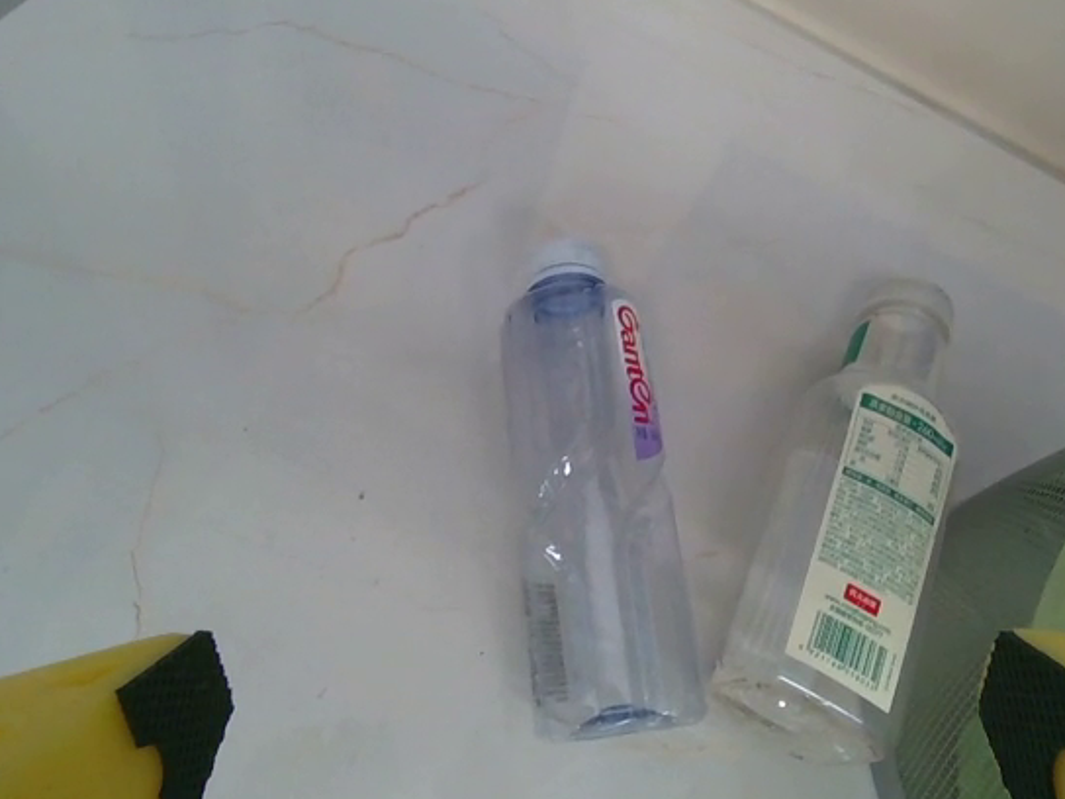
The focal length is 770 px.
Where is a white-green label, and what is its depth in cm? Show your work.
Location: (887, 498)
Opposite edges: (820, 529), (928, 558)
Apparent size = √((928 - 820)² + (558 - 529)²) = 112 px
Real size ≈ 3.9 cm
Depth = focal length · real size / apparent size = 770 · 3.9 / 112 = 26.8 cm
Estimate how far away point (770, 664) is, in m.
0.233
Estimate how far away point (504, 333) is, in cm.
31.6
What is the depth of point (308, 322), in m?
0.303
